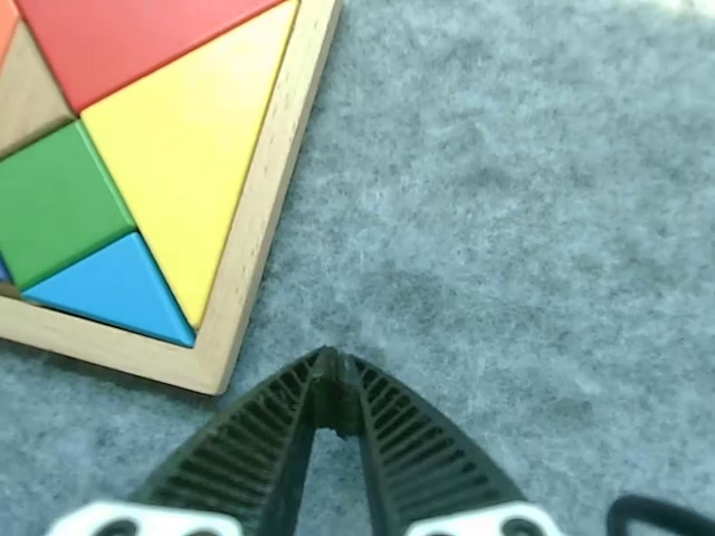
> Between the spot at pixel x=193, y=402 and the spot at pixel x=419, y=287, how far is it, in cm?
Around 6.6 cm, point to point.
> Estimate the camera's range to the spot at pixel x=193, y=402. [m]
Close to 0.130 m.
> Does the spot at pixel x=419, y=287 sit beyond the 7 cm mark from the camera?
Yes
